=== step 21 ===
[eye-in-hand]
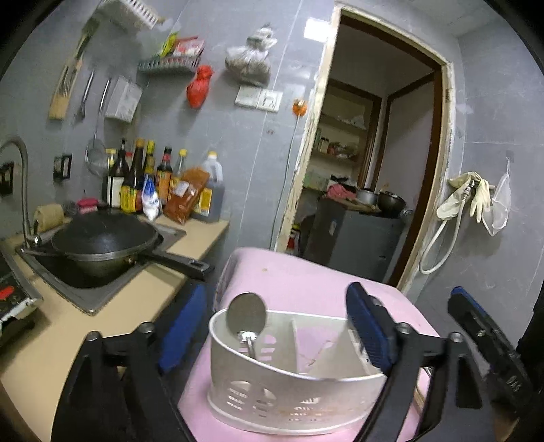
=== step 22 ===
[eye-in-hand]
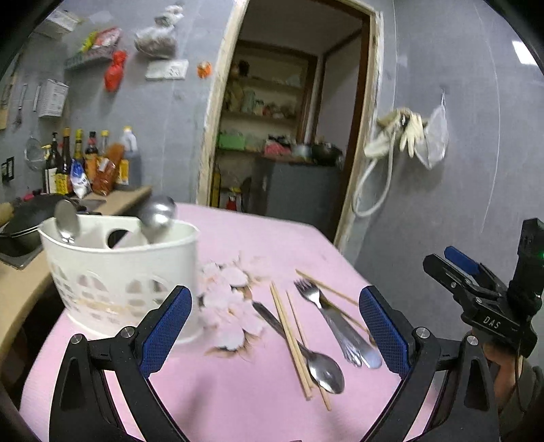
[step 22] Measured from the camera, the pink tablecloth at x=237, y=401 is 13.9cm away.
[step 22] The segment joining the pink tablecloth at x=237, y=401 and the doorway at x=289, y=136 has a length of 225.6cm.
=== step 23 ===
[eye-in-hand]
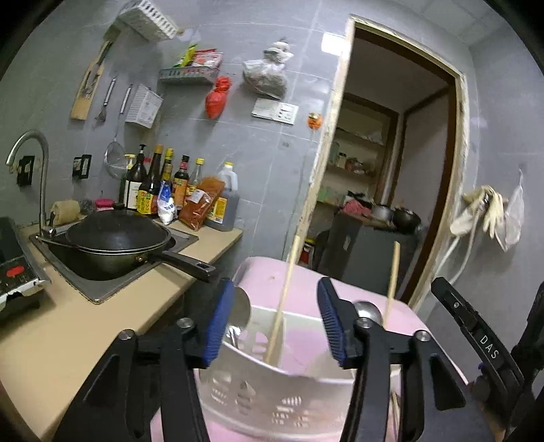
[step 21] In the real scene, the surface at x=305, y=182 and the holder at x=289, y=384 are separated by 195.3cm, point to point.
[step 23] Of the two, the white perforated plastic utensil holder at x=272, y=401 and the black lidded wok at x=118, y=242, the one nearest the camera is the white perforated plastic utensil holder.
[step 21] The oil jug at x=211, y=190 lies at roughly 69.7cm from the camera.
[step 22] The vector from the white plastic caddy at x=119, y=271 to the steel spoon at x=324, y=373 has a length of 21.7cm.
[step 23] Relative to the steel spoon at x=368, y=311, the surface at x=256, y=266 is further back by 35.1cm.
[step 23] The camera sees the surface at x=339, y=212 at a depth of 158.8cm.
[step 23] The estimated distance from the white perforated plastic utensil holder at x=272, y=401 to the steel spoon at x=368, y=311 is 12.0cm.
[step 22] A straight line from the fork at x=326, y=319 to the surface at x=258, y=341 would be 10.2cm long.
